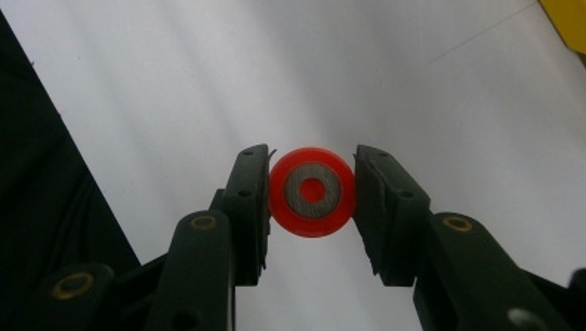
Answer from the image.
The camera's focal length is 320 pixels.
How far into the scene is point (335, 210), counting from the camera (centimeters)? Tell me briefly.

I'd estimate 8.9 cm.

Which sits further from the lens, point (531, 28) or point (366, 186)? Tell me briefly.

It would be point (531, 28).

Let me know the depth of point (237, 98). Use centimeters. Tell me briefly.

19.4 cm or so.

What distance is point (335, 21) from the camera at (centimeters)? Tell me briefly.

Depth: 19.2 cm.

